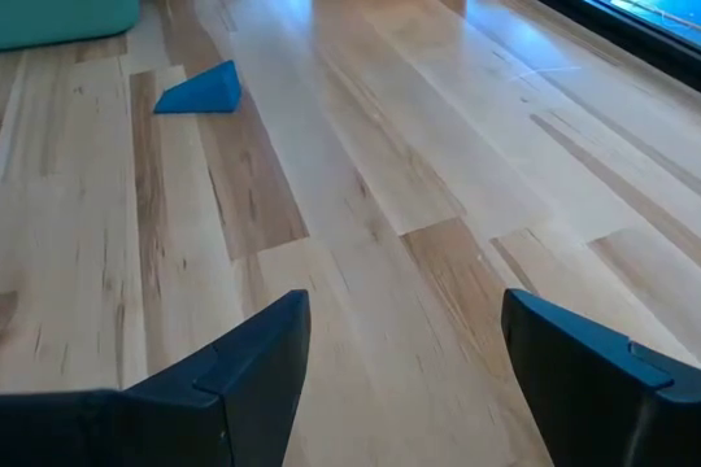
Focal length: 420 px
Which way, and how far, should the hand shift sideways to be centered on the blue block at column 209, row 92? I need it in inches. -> Looks like 5.0in to the left.
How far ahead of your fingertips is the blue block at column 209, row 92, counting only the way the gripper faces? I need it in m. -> About 0.224m along the axis.
